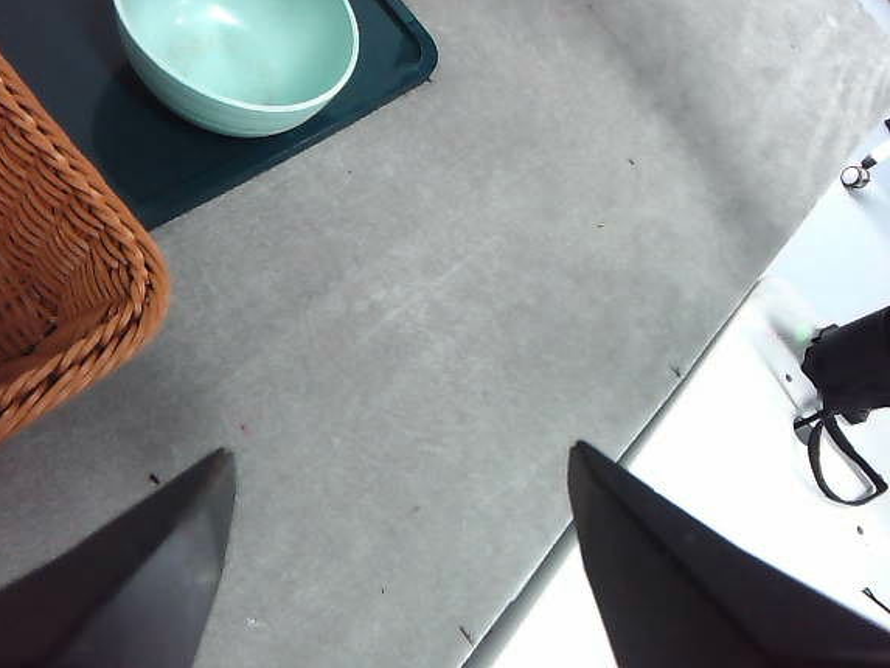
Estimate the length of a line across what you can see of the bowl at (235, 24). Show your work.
Physical size ≈ 12.0 cm
Opposite edges: (118, 30), (358, 30)
Size in pixels = 358 - 118 = 240 px
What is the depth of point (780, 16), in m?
0.711
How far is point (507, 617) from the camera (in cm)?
34.2
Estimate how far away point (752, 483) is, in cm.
44.2
